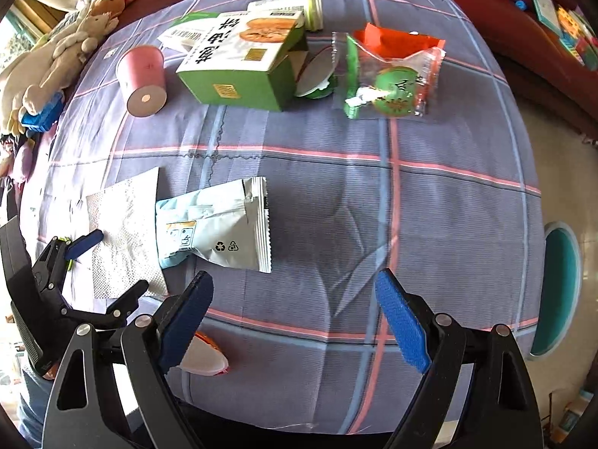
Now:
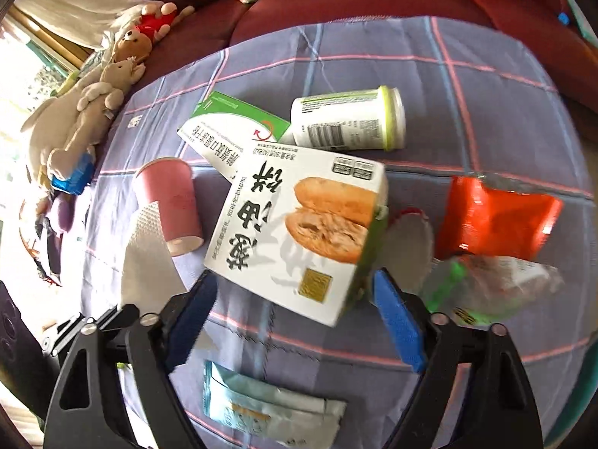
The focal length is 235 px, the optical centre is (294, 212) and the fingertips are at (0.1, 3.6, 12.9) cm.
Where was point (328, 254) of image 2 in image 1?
[265, 41]
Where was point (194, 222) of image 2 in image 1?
[162, 82]
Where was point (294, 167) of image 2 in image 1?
[247, 16]
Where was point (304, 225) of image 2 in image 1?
[251, 33]
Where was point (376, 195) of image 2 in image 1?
[296, 19]
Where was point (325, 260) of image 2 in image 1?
[262, 44]
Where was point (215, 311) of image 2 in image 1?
[170, 146]
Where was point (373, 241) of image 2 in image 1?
[293, 36]
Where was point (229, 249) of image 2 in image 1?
[198, 55]
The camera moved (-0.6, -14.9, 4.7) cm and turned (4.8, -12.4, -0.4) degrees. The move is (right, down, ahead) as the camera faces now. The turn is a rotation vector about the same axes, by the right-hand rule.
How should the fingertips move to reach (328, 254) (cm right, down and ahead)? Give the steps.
In image 1: (265, 41)
Lens distortion: too large to triangulate
Depth by eye ≈ 12.0 cm
Right of the camera = (x − centre x) × depth / focal length = (328 − 294) × 12.0 / 235 = 1.7 cm
Down from the camera = (y − centre y) × depth / focal length = (254 − 212) × 12.0 / 235 = 2.1 cm
Offset = (right, down, depth) − fingertips = (1.7, 2.1, 12.0) − (0.1, 3.6, 12.9) = (1.6, -1.5, -0.9) cm
Would closing now pinch that exact spot? maybe
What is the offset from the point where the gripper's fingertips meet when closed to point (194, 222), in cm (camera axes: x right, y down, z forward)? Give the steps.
In image 1: (162, 82)
Lens distortion: too large to triangulate
Depth by eye ≈ 21.7 cm
Right of the camera ≈ -9.8 cm
Down from the camera ≈ 1.0 cm
Offset = (right, down, depth) − fingertips = (-9.8, 1.0, 21.7) − (0.1, 3.6, 12.9) = (-9.9, -2.6, 8.8) cm
Would closing now pinch that exact spot? no
